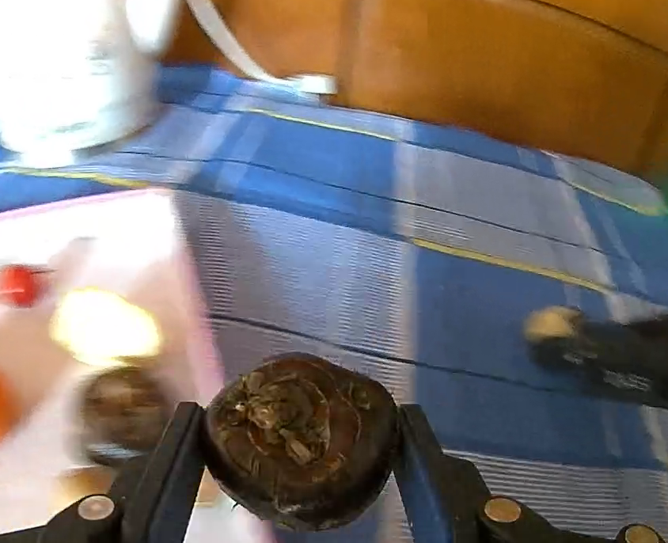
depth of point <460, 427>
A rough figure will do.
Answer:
9in
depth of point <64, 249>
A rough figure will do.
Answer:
11in
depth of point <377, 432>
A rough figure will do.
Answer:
4in
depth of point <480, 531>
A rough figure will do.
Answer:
3in
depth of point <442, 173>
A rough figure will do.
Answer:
17in
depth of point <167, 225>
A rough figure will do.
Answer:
11in
